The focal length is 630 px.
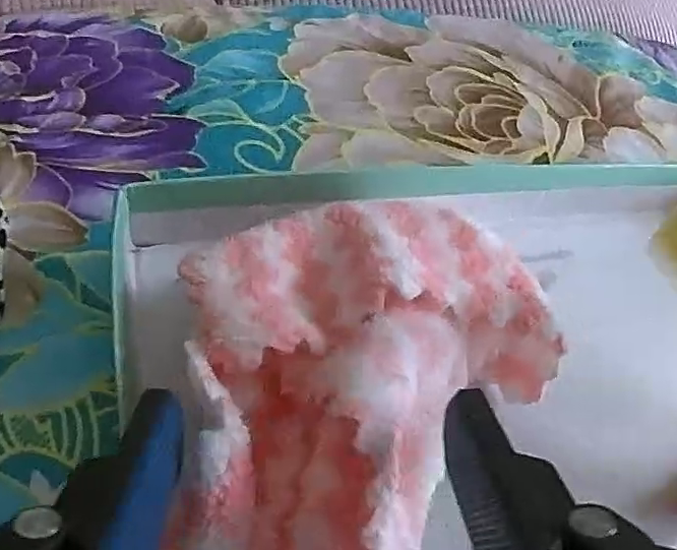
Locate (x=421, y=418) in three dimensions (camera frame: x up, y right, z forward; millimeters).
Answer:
(-33, 19, 141)

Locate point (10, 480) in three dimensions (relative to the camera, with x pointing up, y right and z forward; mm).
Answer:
(-62, -95, 158)

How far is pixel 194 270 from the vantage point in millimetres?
173

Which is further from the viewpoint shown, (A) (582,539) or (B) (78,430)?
(B) (78,430)

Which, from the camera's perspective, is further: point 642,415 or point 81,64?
point 81,64

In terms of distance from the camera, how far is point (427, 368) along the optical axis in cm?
15.2

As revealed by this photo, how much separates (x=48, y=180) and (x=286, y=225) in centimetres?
10.9

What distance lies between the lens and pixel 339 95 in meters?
0.292

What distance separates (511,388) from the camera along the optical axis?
0.188 metres

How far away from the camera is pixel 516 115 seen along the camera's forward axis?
1.025 feet

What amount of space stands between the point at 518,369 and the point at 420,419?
0.057 meters

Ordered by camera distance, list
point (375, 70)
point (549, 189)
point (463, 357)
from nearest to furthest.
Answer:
1. point (463, 357)
2. point (549, 189)
3. point (375, 70)

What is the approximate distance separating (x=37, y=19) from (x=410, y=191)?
23.2 cm

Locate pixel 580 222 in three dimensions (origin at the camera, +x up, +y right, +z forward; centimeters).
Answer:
(2.2, 10.5, 25.6)

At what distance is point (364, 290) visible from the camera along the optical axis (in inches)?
6.48

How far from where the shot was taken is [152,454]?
98mm

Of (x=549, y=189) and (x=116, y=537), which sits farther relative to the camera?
(x=549, y=189)

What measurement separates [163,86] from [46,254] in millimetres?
107

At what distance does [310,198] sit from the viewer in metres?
0.211

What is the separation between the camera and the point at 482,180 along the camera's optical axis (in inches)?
9.20

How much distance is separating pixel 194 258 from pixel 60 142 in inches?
4.38

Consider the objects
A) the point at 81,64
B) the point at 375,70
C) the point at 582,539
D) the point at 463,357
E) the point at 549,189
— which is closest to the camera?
the point at 582,539
